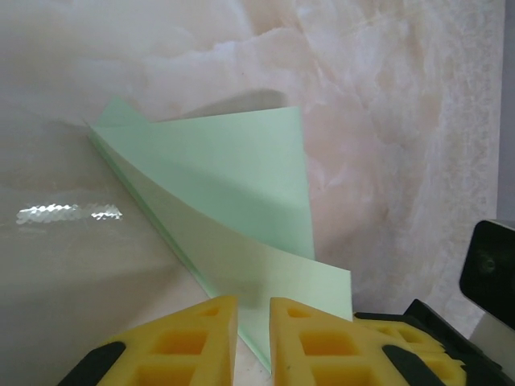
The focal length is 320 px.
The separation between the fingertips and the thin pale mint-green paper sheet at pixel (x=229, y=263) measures 1 inch.
